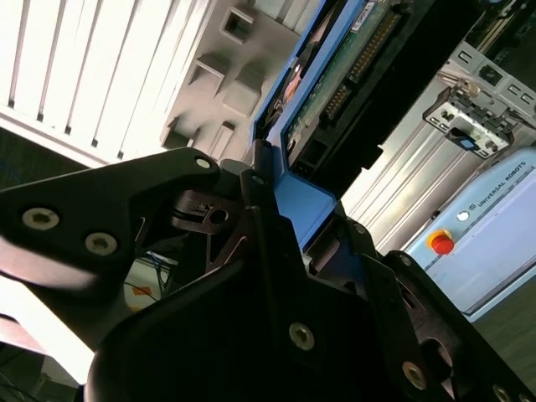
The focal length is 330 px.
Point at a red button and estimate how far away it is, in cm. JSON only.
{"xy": [441, 244], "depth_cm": 48.7}
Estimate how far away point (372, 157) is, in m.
0.128
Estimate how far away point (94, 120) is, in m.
0.470
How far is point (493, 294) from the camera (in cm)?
57.9
